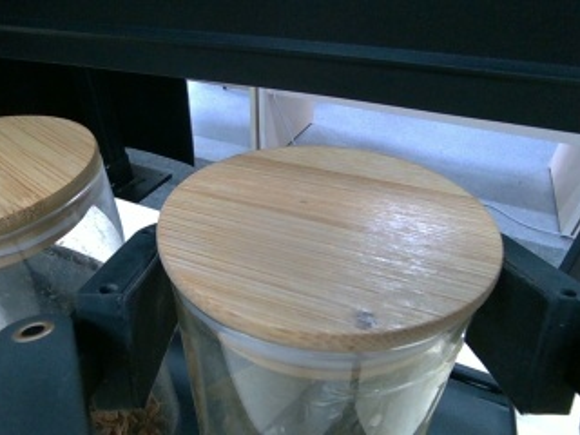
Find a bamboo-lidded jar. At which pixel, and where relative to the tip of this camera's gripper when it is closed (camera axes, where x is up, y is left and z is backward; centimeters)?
[328,272], offset (-0.1, -0.1, 5.5)

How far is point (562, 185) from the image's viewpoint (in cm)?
152.3

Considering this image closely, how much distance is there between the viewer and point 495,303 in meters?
0.080

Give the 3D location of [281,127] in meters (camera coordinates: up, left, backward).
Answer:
(0.404, 0.038, -1.774)

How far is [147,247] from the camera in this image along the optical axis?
81 millimetres

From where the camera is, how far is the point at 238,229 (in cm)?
6.4

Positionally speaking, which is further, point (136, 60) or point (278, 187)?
point (136, 60)

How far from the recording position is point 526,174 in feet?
5.714

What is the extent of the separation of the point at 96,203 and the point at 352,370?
94mm

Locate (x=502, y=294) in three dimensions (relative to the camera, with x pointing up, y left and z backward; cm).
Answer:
(-1.5, -4.1, -7.8)

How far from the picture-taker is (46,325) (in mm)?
64

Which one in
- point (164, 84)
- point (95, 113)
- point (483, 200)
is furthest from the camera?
point (483, 200)

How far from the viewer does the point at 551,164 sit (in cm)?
176.8

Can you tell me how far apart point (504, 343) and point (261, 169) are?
0.193 feet

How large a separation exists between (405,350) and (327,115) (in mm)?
2236

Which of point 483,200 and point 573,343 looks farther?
point 483,200

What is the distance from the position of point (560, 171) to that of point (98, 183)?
1.890 m

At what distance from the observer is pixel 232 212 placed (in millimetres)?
68
